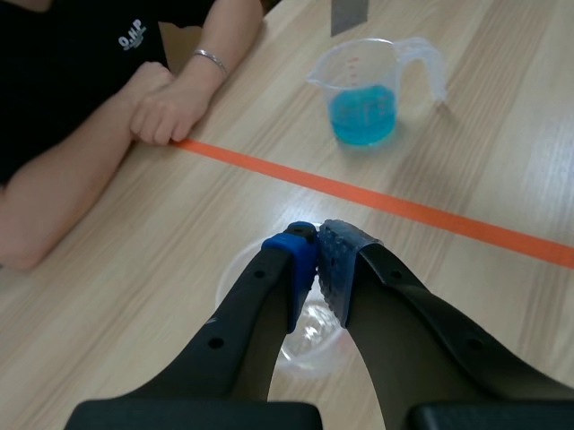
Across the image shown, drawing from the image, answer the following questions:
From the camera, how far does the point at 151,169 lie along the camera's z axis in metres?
0.49

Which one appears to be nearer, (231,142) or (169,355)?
(169,355)

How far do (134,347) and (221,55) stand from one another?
44.4 centimetres

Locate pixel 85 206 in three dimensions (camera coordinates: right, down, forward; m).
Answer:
(-0.265, -0.021, 0.455)

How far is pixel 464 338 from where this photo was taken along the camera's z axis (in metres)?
0.07

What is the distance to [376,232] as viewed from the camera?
33.7cm

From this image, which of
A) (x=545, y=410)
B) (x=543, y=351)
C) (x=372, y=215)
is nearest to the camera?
(x=545, y=410)

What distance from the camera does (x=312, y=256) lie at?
117 mm

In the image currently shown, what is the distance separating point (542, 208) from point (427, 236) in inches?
3.97

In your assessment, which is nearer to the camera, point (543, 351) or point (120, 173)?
point (543, 351)

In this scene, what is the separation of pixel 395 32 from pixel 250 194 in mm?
353

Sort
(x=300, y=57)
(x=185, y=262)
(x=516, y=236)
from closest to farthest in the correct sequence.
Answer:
(x=516, y=236) → (x=185, y=262) → (x=300, y=57)

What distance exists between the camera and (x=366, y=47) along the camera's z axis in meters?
0.39

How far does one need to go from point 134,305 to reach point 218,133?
260mm

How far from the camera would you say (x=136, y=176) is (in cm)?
48.7

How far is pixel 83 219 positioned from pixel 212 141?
198 millimetres

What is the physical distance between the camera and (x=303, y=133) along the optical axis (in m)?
0.45

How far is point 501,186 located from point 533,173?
1.28 inches

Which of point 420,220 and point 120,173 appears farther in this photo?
point 120,173

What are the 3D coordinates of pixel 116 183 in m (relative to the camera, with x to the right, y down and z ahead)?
(-0.242, -0.055, 0.491)

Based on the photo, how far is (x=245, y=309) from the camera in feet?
0.25

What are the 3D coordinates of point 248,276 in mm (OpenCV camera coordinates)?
(-10, 14, 90)

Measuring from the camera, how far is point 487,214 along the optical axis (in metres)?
0.32
